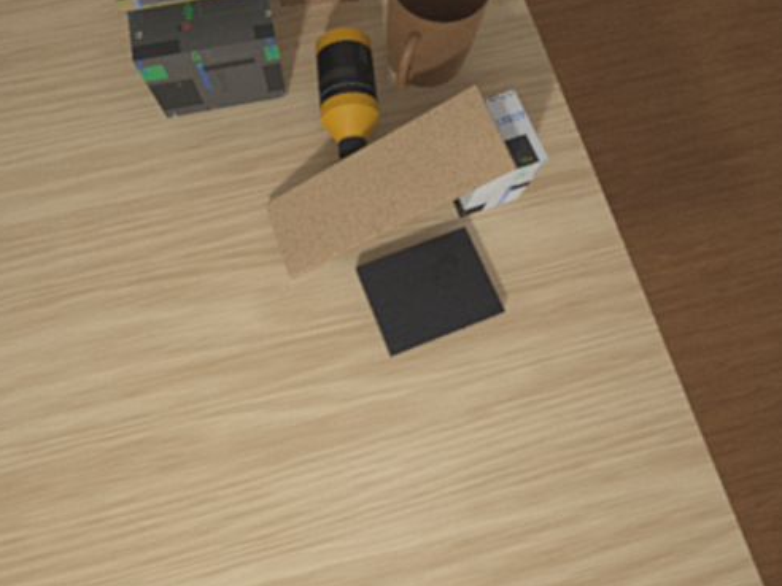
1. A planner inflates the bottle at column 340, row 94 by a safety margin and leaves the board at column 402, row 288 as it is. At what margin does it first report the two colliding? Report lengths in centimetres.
10.4 centimeters
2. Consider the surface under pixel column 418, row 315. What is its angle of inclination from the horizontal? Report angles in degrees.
0 degrees
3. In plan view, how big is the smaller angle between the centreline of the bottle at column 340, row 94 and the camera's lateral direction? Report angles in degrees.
84 degrees
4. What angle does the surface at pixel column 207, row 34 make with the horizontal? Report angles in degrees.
0 degrees
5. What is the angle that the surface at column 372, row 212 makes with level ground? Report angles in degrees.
28 degrees
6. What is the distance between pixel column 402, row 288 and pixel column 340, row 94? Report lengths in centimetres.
20.2 centimeters
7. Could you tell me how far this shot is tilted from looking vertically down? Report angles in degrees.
13 degrees
